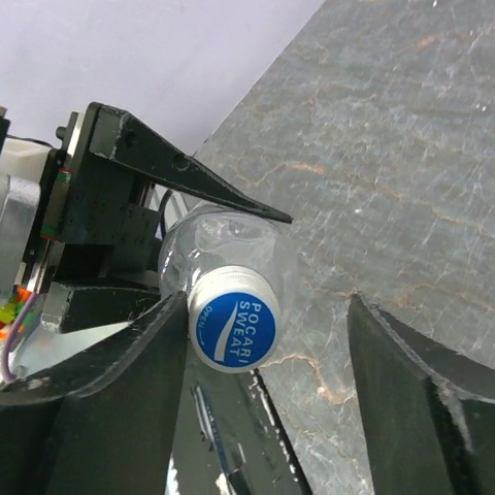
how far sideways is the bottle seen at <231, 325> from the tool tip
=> About 1.1 cm to the left.
